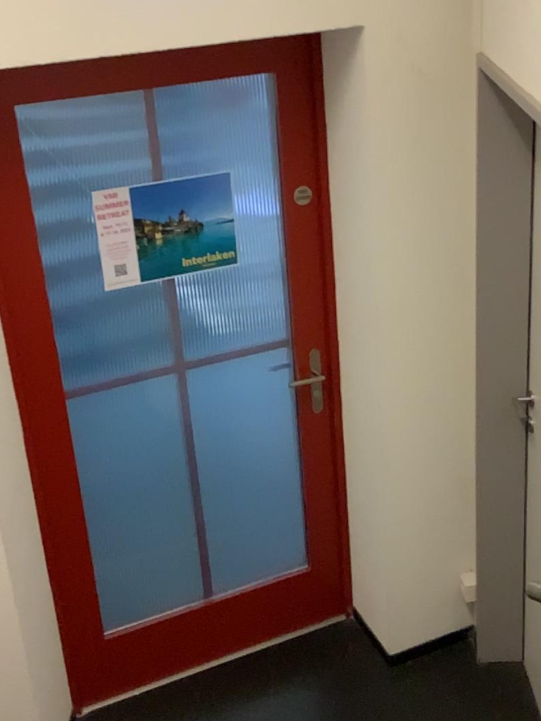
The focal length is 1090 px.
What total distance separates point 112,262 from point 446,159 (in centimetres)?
100

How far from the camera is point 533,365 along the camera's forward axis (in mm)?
3101

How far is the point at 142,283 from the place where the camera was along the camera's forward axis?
324 centimetres

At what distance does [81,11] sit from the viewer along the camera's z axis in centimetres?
255

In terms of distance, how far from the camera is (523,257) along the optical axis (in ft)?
9.88

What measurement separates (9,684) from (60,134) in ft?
5.06

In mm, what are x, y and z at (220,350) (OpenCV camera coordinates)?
(-159, -33, 3461)

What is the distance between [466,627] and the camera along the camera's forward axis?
3.72 m

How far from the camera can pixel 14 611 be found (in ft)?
10.1

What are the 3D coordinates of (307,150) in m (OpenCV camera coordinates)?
(0.11, -0.63, 3.25)

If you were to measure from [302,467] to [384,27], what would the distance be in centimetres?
154

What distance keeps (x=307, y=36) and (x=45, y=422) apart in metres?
1.34

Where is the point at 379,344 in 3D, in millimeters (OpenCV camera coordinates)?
(334, -47, 3328)

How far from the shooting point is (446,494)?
3.46 m

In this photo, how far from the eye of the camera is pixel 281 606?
3.89 metres

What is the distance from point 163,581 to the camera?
3.66 m
